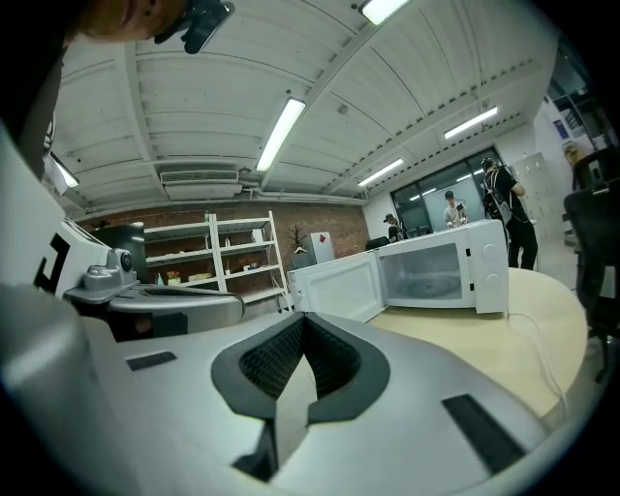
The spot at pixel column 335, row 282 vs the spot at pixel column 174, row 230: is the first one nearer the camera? yes
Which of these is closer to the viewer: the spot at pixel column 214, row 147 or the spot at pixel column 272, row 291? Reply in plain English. Of the spot at pixel column 214, row 147 and the spot at pixel column 272, row 291, the shallower in depth is the spot at pixel column 214, row 147.
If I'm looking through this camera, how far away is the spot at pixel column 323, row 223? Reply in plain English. Along the camera's viewing axis, the spot at pixel column 323, row 223 is 398cm out.
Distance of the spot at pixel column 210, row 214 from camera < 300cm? yes
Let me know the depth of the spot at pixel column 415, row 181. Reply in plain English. In camera coordinates, the spot at pixel column 415, row 181 has a depth of 355cm.
